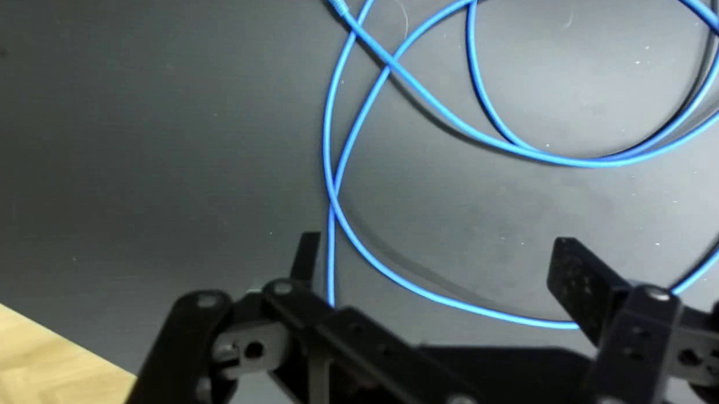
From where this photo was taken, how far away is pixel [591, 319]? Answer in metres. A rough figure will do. 0.13 metres
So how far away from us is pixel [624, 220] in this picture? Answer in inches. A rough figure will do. 15 inches
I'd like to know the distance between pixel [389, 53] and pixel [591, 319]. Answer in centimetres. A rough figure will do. 27 centimetres
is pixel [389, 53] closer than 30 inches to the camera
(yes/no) yes
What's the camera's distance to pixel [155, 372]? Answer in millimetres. 83 millimetres
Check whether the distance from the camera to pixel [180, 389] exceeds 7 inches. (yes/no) no
